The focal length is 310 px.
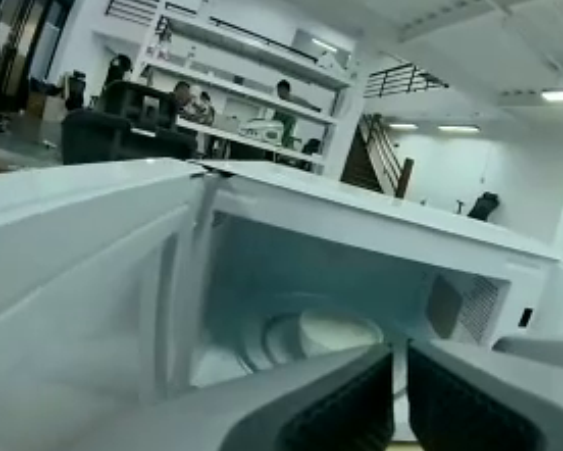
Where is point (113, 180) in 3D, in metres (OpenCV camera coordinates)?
(-0.077, -0.018, 0.143)

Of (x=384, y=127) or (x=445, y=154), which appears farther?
(x=384, y=127)

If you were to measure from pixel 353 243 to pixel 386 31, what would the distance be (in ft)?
12.542

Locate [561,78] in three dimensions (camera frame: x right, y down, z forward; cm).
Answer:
(313.4, -173.3, 231.7)

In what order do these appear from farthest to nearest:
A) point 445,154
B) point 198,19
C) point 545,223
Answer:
point 445,154 > point 545,223 > point 198,19

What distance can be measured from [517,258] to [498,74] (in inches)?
170.01

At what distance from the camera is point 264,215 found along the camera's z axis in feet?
0.866

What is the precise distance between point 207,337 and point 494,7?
2.886m

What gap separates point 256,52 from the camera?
8.839 feet

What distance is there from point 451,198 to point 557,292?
5.179 meters

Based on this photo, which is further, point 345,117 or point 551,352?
point 345,117

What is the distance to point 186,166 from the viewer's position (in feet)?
0.782

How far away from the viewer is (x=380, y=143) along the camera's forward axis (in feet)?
17.510

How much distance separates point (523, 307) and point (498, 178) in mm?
5135

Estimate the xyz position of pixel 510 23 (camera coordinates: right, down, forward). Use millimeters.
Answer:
(1998, -1925, 1951)

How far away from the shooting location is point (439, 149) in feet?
15.593

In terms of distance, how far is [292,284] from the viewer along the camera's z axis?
52.9 cm

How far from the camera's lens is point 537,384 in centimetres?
5.4

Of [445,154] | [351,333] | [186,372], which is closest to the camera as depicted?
[186,372]

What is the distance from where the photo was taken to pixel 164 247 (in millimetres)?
228

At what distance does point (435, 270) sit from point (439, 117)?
16.309ft

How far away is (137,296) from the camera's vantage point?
8.11 inches

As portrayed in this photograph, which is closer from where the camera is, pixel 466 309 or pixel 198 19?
pixel 466 309
